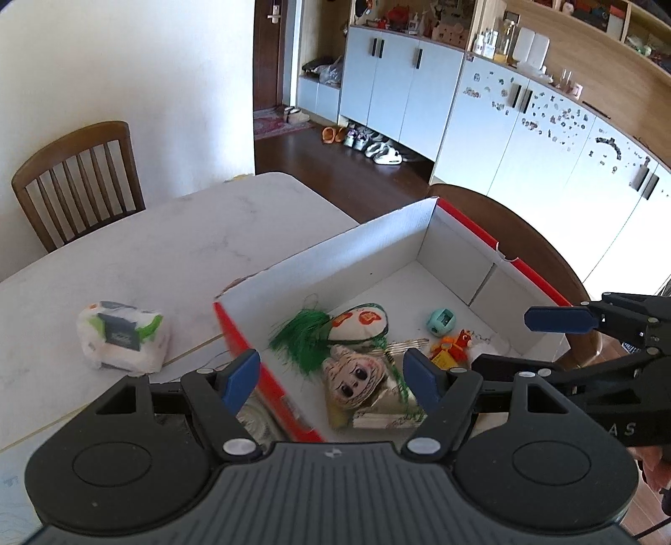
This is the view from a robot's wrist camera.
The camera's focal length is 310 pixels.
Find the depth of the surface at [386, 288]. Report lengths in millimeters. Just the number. 390
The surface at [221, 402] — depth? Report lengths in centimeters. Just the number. 7.9
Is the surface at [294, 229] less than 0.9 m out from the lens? Yes
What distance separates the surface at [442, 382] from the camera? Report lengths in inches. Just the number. 4.0
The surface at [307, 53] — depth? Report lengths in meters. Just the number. 2.373
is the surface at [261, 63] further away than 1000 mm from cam Yes
